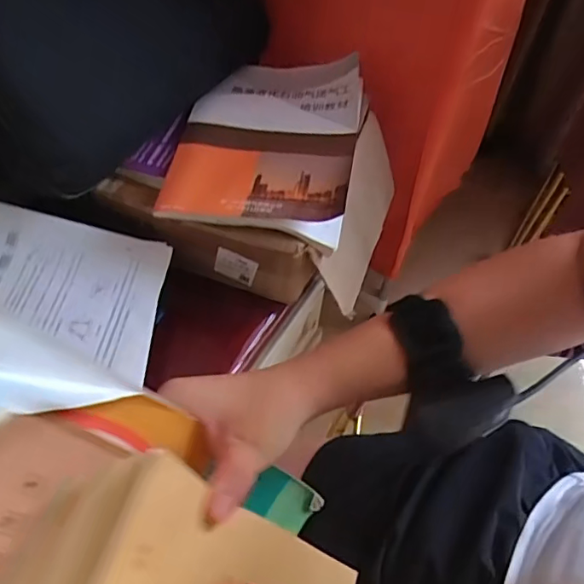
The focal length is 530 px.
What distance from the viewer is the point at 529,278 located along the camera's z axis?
327mm

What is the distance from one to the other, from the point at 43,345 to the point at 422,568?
11.29 inches

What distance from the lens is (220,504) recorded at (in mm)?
244

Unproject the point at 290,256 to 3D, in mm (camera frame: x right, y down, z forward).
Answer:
(-2, -40, 590)

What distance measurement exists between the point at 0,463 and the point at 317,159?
0.494 m

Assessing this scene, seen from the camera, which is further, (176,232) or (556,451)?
(176,232)

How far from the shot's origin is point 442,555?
362 millimetres

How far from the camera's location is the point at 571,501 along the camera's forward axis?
389 millimetres

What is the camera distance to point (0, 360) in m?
0.205

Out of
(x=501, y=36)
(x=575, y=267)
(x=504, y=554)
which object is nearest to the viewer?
(x=575, y=267)

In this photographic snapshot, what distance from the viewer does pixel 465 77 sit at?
33.26 inches

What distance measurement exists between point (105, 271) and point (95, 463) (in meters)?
0.396

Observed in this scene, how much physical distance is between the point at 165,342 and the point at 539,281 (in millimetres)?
564

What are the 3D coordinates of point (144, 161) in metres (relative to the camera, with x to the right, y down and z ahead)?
(-0.176, -0.155, 0.634)

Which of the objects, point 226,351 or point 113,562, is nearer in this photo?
point 113,562

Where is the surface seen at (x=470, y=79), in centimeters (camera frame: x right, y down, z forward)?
(28.1, -33.5, 85.5)

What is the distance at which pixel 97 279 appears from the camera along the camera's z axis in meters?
0.597

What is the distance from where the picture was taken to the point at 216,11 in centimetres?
70.9

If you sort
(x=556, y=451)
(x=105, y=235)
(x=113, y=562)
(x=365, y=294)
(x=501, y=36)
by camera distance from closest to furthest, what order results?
(x=113, y=562) < (x=556, y=451) < (x=105, y=235) < (x=501, y=36) < (x=365, y=294)

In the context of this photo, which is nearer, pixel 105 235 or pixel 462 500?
pixel 462 500

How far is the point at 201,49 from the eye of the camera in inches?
28.00

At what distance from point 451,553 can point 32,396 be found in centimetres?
29.5

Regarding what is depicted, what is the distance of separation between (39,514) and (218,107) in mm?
558
